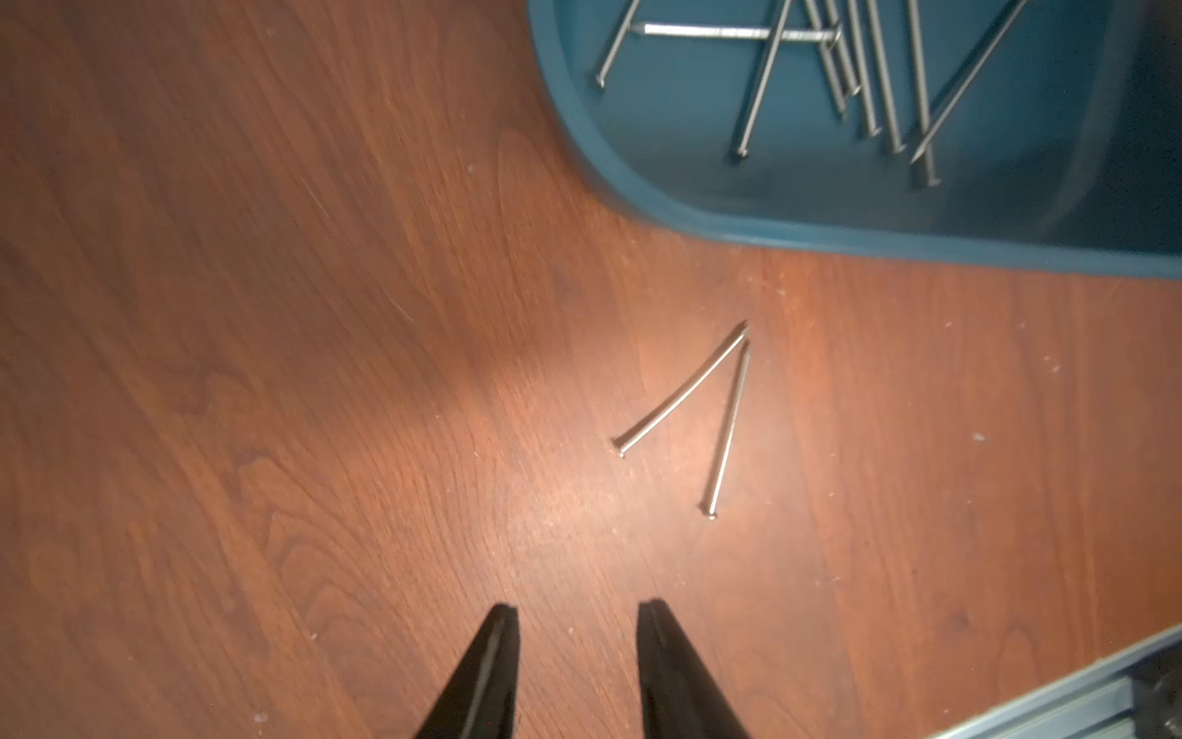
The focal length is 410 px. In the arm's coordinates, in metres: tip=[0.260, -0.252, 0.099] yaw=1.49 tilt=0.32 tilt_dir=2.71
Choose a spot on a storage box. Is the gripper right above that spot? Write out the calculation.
Storage box: pixel (645, 194)
Going straight down, the gripper lands at: (563, 461)
Error right in the picture ~ 0.016 m
Error up in the picture ~ 0.088 m
Picture right, in the arm's axes = (cos(yaw), sin(yaw)) = (cos(1.49), sin(1.49)) = (0.081, 0.997)
Picture up, in the arm's axes = (-sin(yaw), cos(yaw)) = (-0.997, 0.081)
Move = error right * picture right + error up * picture up = 0.016 * (0.081, 0.997) + 0.088 * (-0.997, 0.081) = (-0.086, 0.023) m
Target = tip + move = (0.260, -0.252) + (-0.086, 0.023) = (0.174, -0.229) m
Length of the move = sqrt((-0.086)**2 + 0.023**2) = 0.089 m
Lined up (within 0.02 m)? 0.089 >= 0.02, so no
